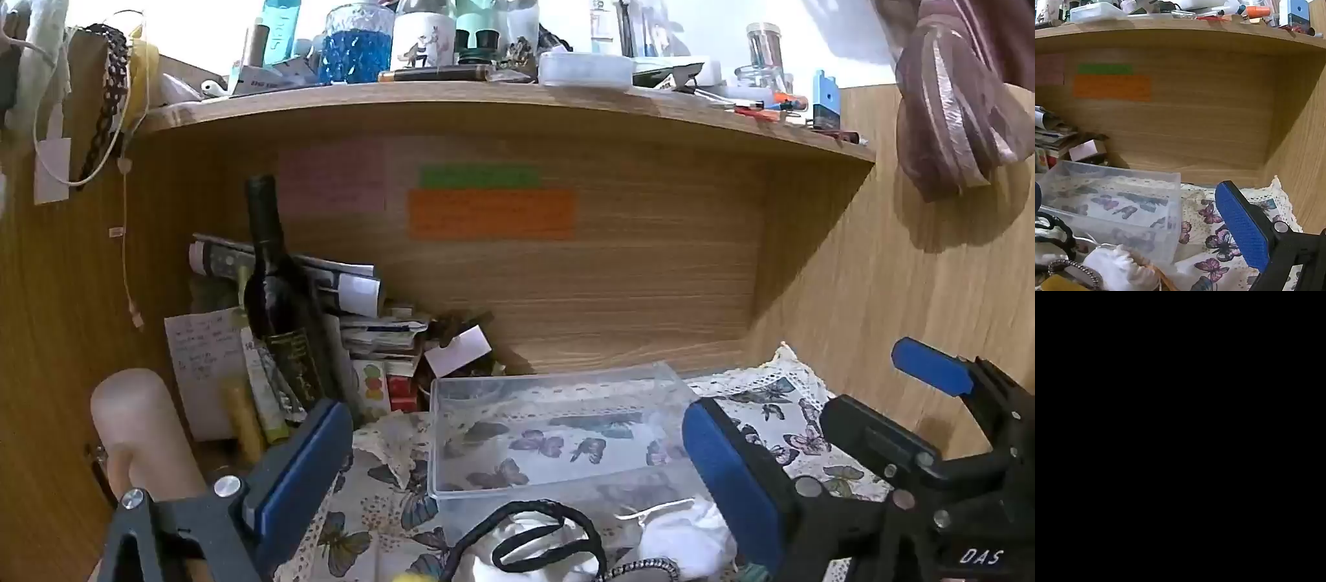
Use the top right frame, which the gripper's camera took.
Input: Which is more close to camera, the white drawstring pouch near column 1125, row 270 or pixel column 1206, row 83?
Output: The white drawstring pouch near column 1125, row 270
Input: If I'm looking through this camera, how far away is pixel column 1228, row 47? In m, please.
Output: Around 0.386m
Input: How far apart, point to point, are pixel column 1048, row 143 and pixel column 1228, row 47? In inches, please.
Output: Around 17.7in
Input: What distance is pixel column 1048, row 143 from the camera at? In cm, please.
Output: Around 39.8cm
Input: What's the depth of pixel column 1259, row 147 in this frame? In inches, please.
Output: Around 20.9in
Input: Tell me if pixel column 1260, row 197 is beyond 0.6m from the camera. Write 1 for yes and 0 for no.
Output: 0
